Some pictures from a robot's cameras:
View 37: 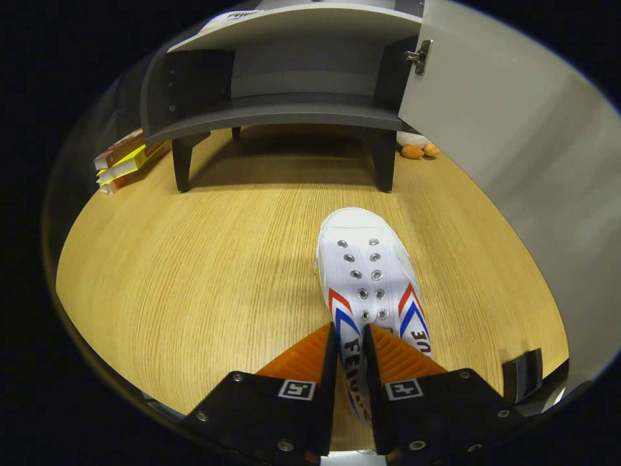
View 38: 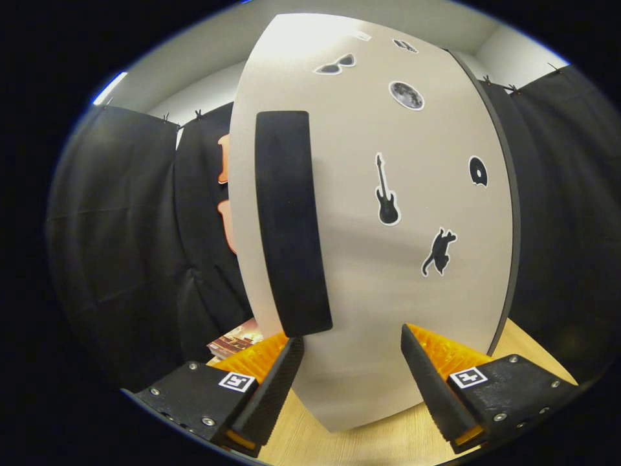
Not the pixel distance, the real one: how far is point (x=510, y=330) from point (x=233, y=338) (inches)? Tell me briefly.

Point (x=510, y=330) and point (x=233, y=338) sit about 36.9 inches from each other.

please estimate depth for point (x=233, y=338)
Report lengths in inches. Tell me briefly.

In this image, the depth of point (x=233, y=338) is roughly 21.8 inches.

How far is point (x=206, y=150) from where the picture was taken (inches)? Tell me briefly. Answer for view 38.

In camera coordinates, point (x=206, y=150) has a depth of 36.3 inches.

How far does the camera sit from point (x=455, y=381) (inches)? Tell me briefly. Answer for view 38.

The z-distance from the camera to point (x=455, y=381) is 2.0 inches.

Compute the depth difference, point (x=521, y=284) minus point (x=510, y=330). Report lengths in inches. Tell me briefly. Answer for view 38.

The front-to-back separation from point (x=510, y=330) back to point (x=521, y=284) is 6.2 inches.

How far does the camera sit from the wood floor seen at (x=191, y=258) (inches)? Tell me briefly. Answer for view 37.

The distance between the lens and the wood floor seen at (x=191, y=258) is 8.4 inches.

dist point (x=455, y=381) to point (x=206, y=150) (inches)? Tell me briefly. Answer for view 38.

Taking depth into account, point (x=455, y=381) and point (x=206, y=150) are 47.2 inches apart.

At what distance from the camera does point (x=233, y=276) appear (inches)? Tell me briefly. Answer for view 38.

The z-distance from the camera to point (x=233, y=276) is 34.9 inches.

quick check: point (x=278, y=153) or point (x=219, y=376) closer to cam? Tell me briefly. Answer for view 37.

Between point (x=278, y=153) and point (x=219, y=376), the one that comes first in depth is point (x=219, y=376).

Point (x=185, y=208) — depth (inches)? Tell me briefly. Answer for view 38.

The camera sees point (x=185, y=208) at a depth of 36.9 inches.

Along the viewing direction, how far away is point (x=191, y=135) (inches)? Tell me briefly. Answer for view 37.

The range from the camera to point (x=191, y=135) is 9.7 inches.

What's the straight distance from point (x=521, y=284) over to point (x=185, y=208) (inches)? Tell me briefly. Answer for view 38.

Point (x=185, y=208) lies at a distance from point (x=521, y=284) of about 64.8 inches.

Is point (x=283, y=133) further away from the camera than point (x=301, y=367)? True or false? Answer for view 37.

true

